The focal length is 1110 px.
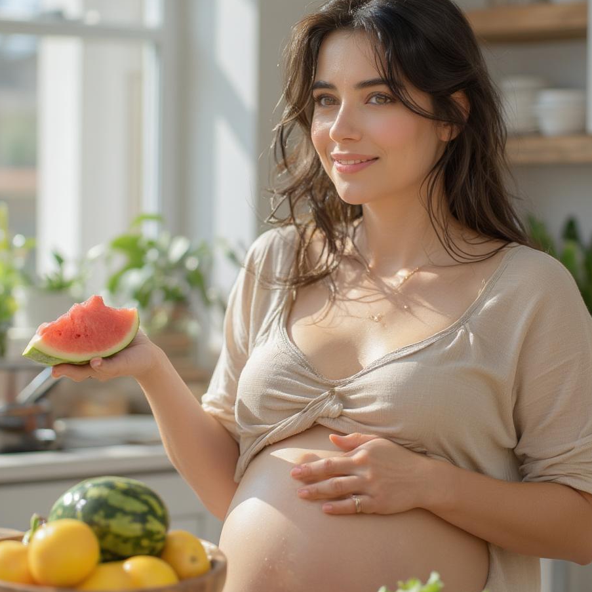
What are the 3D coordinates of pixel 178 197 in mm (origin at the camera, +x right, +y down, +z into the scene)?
(-392, -331, 3698)

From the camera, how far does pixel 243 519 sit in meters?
1.68

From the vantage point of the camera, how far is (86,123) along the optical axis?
3.63m

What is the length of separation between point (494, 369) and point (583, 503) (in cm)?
25

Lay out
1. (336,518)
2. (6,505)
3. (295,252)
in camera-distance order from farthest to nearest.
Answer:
(6,505), (295,252), (336,518)

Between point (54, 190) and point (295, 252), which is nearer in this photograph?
point (295, 252)

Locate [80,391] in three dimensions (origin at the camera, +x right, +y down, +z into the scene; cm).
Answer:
(-66, 29, 340)

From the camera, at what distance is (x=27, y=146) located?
3.54 m

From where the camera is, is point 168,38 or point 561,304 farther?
point 168,38

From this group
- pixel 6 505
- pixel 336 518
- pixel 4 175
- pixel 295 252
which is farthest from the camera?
pixel 4 175

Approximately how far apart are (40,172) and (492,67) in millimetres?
1574

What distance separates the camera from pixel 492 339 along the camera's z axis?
1692 mm

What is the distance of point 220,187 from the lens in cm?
353

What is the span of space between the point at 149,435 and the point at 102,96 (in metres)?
1.23

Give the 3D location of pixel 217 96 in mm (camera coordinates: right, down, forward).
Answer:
(-252, -640, 3539)

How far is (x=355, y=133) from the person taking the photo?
171cm

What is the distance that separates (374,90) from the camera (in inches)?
68.1

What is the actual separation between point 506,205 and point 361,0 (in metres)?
0.43

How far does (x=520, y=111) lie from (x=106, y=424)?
64.6 inches

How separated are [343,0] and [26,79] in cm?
195

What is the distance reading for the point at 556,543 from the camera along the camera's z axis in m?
1.69

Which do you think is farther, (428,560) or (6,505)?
(6,505)

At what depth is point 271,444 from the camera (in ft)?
5.79
